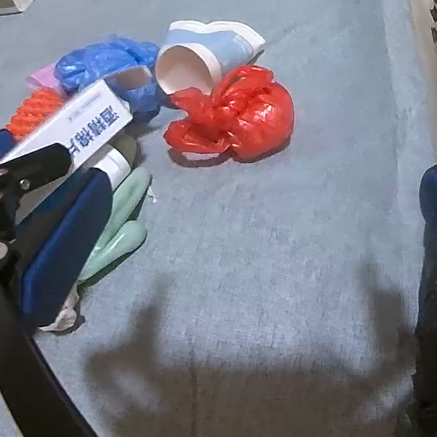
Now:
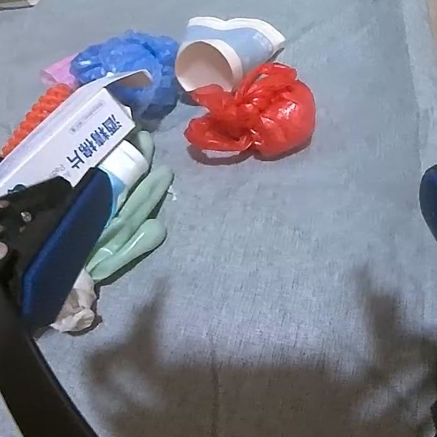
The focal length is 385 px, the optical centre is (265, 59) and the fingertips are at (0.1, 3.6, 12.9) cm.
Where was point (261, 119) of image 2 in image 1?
[238, 121]
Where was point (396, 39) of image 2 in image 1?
[376, 39]
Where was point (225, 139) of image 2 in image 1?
[203, 141]
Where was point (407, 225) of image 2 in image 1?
[384, 225]
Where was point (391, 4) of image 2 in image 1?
[372, 4]
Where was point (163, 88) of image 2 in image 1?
[145, 93]
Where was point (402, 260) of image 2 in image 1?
[379, 260]
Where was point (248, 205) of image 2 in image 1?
[226, 206]
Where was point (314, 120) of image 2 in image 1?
[292, 121]
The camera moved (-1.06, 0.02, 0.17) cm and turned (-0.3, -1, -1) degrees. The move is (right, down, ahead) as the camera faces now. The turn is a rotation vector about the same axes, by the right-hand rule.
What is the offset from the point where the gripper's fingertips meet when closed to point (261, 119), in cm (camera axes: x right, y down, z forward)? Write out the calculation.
In image 1: (238, 121)
Lens distortion: small
Corrected for the turn = (238, 121) rotated by (0.3, 1, 1) degrees = (244, 118)
Shift in x = 244 - 261 = -17 px
Pixels from centre = 244 - 265 = -21 px
Depth = (focal length * move right - pixels from centre * move ahead) / shift = (385 * (-1.06) - (-21) * 0.17) / (-17) = (-408.1 - (-3.57)) / (-17) = -404.53 / (-17) = 23.8 cm
Right of the camera = (x - centre x) * depth / focal length = (261 - 265) * 23.8 / 385 = -0.2 cm
Down from the camera = (y - centre y) * depth / focal length = (119 - 59) * 23.8 / 385 = 3.7 cm
Offset = (right, down, depth) - fingertips = (-0.2, 3.7, 23.8) - (0.1, 3.6, 12.9) = (-0.3, 0.1, 10.9) cm
If I closed now, would that point be between the fingertips? no
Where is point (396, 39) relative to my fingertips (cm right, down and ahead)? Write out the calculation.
In image 1: (376, 39)
Lens distortion: too large to triangulate
Depth ≈ 28.8 cm
Right of the camera ≈ 10.2 cm
Down from the camera ≈ -1.6 cm
Offset = (right, down, depth) - fingertips = (10.2, -1.6, 28.8) - (0.1, 3.6, 12.9) = (10.1, -5.2, 15.9) cm
If I closed now, would that point be between the fingertips? no
